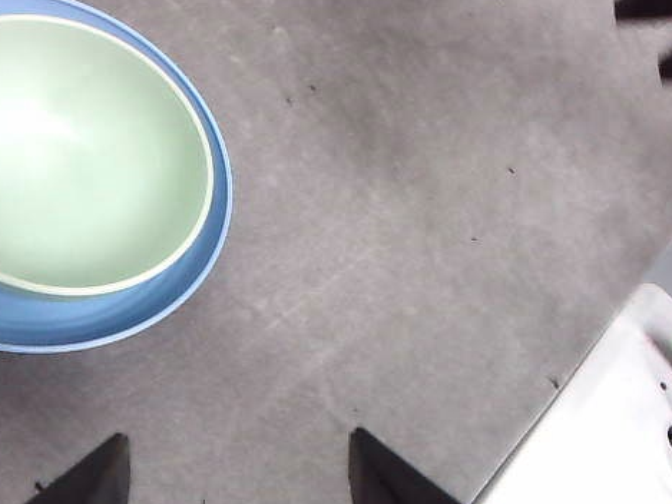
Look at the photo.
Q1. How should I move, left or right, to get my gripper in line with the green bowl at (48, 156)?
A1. left

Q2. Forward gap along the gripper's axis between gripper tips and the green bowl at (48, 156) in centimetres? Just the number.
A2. 24

